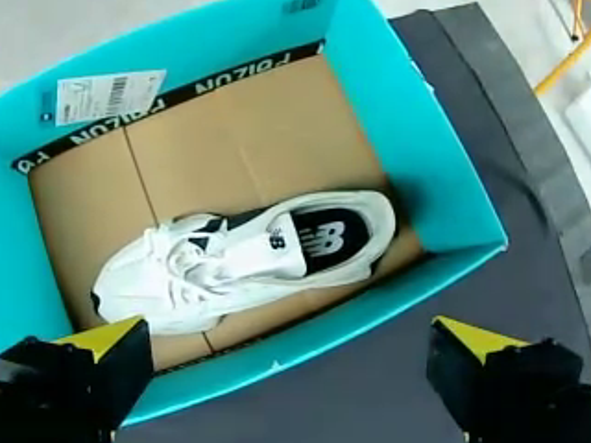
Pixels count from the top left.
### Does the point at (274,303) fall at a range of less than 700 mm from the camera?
Yes.

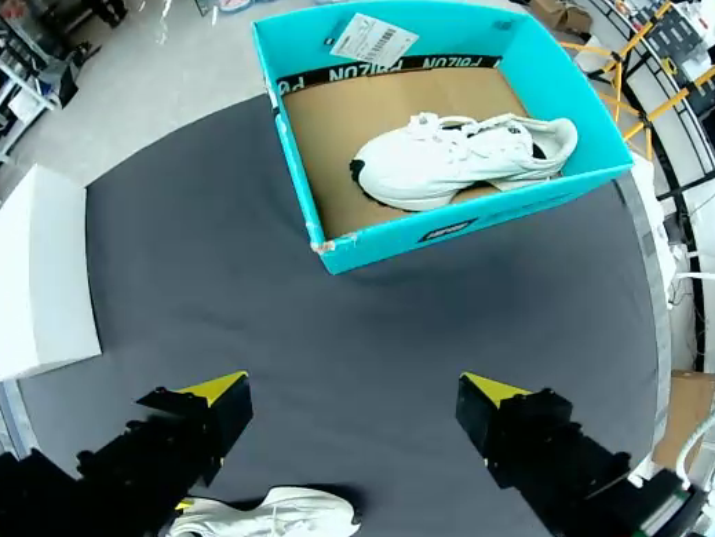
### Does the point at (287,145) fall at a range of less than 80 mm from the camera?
No.

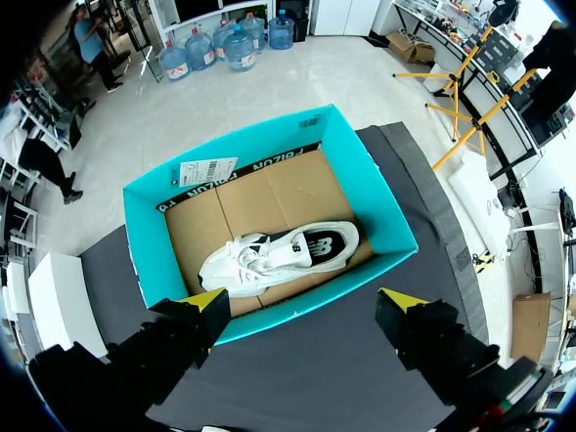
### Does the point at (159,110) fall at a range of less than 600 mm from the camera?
No.

